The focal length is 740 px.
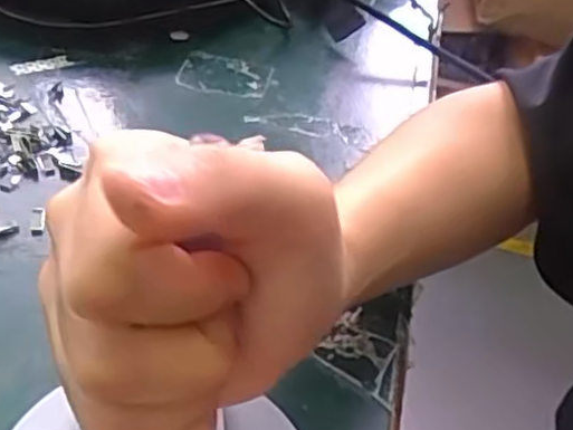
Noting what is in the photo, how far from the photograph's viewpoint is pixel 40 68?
0.438 m

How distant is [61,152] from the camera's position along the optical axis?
1.232 ft

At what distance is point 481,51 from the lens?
1.530 metres

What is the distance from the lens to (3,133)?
377 mm

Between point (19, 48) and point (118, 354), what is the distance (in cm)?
35.3

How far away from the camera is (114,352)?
156 mm

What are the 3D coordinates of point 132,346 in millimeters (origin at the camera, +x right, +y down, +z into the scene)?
(-33, 28, 157)

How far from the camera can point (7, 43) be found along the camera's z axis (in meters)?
0.452

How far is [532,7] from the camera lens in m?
1.323

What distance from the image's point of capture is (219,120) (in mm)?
421

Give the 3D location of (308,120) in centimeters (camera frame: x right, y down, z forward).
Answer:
(1.2, -5.5, 43.0)

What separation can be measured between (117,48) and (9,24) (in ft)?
0.232

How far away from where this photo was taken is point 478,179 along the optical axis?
1.035 ft

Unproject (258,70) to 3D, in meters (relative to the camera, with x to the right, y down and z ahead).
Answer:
(-0.018, -0.091, 0.464)
